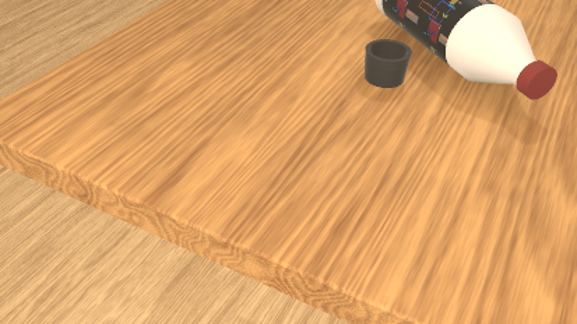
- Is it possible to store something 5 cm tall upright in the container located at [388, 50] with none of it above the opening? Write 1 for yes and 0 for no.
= 0
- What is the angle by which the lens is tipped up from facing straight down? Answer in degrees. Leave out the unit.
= 51
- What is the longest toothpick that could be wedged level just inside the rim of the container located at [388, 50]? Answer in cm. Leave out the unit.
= 3
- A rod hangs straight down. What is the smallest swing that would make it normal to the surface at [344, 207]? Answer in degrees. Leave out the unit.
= 0
